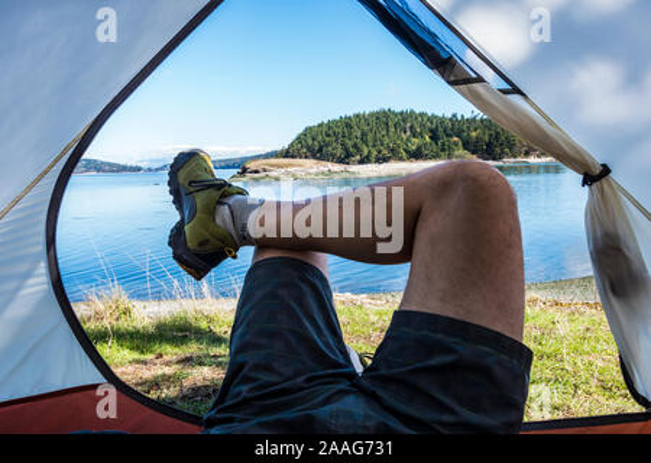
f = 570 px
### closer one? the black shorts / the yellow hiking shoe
The black shorts.

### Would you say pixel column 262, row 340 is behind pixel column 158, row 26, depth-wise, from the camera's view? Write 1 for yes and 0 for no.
0

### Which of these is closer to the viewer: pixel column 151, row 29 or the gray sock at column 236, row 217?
The gray sock at column 236, row 217.

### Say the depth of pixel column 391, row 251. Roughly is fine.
Approximately 98cm.

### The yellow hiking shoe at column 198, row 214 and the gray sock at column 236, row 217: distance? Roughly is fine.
Approximately 9cm.

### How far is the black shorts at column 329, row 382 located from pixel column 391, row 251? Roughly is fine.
Approximately 25cm.

